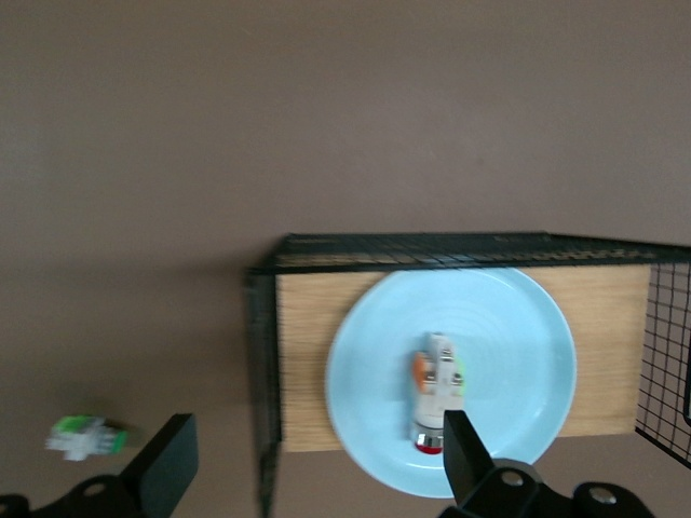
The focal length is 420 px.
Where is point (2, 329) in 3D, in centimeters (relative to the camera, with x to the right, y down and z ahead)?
(-37.3, 7.1, 44.7)

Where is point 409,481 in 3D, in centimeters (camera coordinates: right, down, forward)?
(4.6, 16.6, 31.6)

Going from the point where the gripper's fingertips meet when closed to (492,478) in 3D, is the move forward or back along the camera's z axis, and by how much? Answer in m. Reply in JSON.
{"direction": "back", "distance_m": 0.058}

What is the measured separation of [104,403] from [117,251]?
0.173 meters

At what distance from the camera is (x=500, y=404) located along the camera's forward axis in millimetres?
324

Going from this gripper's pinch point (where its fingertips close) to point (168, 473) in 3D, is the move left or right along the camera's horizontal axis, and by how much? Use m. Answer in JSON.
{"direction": "left", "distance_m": 0.045}

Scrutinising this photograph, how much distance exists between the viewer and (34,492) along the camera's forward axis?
1.560 ft

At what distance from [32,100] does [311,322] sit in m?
0.373

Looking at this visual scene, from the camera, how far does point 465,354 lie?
1.045ft

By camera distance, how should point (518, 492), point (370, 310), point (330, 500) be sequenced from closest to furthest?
1. point (518, 492)
2. point (370, 310)
3. point (330, 500)

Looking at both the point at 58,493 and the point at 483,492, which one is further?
the point at 58,493

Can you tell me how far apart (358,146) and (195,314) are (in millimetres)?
256

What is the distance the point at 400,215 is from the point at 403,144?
7.7 cm

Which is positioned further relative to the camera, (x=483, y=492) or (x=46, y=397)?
(x=46, y=397)

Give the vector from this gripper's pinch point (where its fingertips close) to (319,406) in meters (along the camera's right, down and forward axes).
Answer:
(-0.012, 0.046, 0.152)

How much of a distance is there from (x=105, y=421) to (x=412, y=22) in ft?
1.812

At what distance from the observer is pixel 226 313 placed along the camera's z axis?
18.24 inches

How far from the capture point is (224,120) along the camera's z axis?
434 mm

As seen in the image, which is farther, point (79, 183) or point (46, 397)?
point (46, 397)

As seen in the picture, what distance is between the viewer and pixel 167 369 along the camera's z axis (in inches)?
18.39

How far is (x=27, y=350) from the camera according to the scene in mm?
452

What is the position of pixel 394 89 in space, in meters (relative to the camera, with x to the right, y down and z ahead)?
(0.048, -0.186, 0.443)

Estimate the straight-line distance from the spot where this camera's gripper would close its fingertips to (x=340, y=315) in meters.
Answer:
0.144

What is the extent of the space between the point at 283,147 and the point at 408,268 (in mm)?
224

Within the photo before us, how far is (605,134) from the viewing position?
0.468 m

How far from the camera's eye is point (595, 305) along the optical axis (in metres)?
0.321

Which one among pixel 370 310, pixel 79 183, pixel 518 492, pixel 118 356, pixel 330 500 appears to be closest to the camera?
pixel 518 492
